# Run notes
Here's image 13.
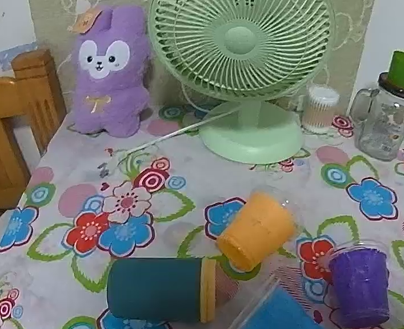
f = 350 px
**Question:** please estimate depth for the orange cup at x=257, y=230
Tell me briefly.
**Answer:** 14.6 inches.

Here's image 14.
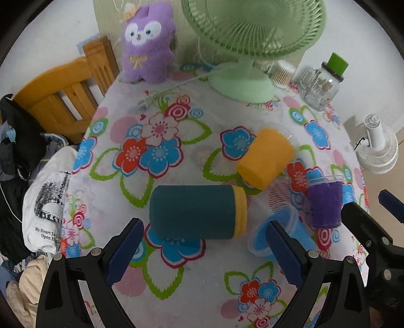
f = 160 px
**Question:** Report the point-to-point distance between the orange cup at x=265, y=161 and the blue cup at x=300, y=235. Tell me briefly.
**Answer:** Estimated: 4.1 inches.

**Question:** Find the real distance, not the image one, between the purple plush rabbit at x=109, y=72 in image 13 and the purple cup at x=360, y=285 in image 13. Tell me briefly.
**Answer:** Looks like 18.6 inches.

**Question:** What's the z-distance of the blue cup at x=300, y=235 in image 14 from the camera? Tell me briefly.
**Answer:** 5.8 inches.

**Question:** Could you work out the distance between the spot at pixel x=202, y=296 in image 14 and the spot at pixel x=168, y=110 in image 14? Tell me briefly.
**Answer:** approx 13.0 inches

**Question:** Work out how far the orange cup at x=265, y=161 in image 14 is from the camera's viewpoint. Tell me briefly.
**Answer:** Depth: 7.6 inches.

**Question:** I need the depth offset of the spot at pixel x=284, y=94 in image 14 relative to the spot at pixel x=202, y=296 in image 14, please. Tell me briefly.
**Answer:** The spot at pixel x=284, y=94 in image 14 sits 7.0 inches further back.

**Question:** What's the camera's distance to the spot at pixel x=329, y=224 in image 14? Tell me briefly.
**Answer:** Maybe 6.7 inches.

